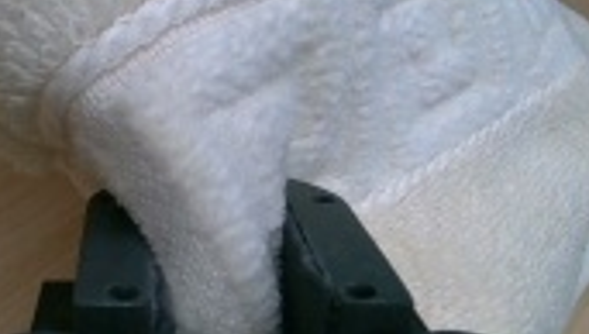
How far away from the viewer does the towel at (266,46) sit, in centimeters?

9.8 cm

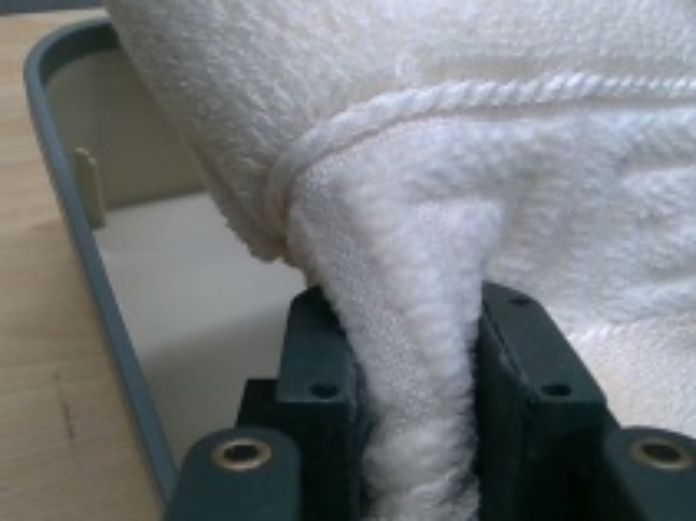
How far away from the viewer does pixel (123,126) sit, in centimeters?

29.6 cm

